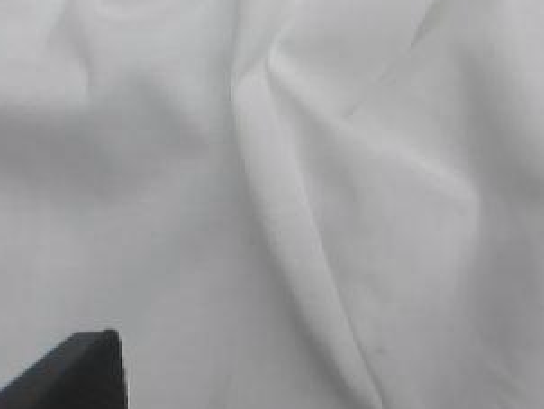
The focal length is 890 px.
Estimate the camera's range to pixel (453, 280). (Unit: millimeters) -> Estimated at 197 millimeters.
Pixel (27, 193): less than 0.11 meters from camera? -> No
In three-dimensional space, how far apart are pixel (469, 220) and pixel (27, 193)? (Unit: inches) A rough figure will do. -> Looks like 4 inches.
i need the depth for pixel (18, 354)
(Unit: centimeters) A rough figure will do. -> About 24 centimeters.
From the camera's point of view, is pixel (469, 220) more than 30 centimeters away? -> No
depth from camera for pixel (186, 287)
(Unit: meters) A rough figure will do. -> Depth: 0.22 meters.
